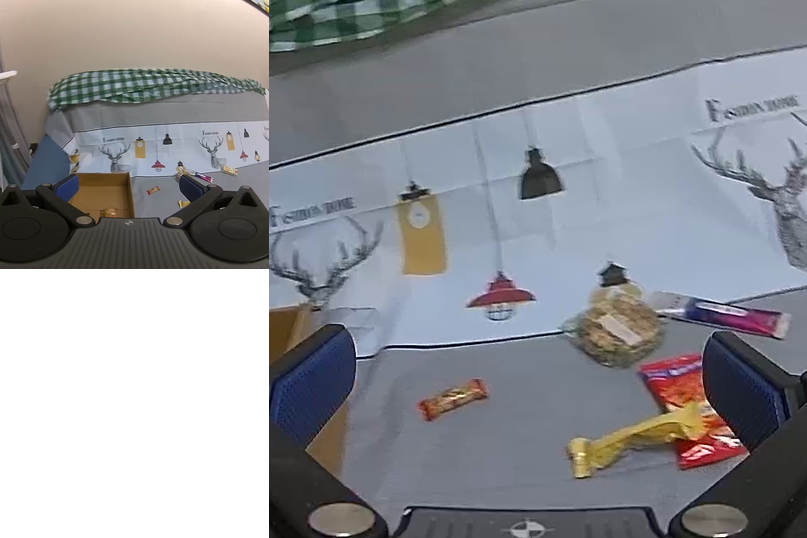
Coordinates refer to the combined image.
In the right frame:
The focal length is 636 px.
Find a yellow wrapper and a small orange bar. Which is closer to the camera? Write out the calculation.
Yellow wrapper: at (633, 441), depth: about 49.2 cm
Small orange bar: at (454, 398), depth: about 59.5 cm
Depths: 49.2 < 59.5
Closer to the camera: yellow wrapper
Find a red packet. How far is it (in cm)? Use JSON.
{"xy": [676, 384], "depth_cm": 56.2}
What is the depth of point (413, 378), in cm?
64.1
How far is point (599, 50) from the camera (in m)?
0.801
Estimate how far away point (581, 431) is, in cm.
53.7
